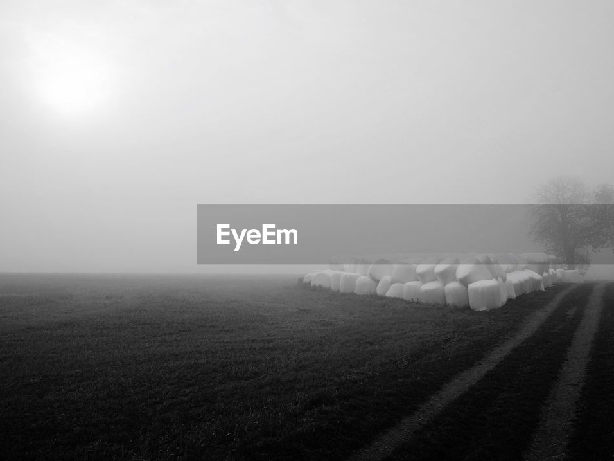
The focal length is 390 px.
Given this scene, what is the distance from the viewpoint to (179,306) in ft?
90.0

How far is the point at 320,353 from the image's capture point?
15.5 meters

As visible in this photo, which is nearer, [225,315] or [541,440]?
[541,440]

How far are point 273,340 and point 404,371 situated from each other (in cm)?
714

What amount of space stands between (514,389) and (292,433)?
696 cm

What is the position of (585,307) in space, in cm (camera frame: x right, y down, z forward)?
(1840, 507, 2484)

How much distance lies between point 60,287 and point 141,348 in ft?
98.5

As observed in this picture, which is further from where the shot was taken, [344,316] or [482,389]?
[344,316]

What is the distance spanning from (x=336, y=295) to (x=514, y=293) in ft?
48.3

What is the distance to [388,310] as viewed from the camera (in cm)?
2615

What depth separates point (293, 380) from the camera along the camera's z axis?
40.8ft

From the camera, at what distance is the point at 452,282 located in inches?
1045

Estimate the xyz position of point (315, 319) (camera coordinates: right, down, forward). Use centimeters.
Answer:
(55, 550, 2364)

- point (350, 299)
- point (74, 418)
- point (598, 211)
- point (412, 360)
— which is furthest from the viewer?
point (598, 211)

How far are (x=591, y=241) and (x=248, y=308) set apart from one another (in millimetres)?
53361

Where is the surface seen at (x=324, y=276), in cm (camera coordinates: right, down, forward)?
(184, 488, 4088)

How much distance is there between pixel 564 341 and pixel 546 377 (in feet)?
17.9

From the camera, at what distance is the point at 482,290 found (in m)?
24.3

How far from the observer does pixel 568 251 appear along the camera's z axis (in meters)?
56.4

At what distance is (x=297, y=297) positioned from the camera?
35.5 metres

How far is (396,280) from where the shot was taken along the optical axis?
32084 millimetres

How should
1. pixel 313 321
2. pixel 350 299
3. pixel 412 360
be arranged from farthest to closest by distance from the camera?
pixel 350 299, pixel 313 321, pixel 412 360
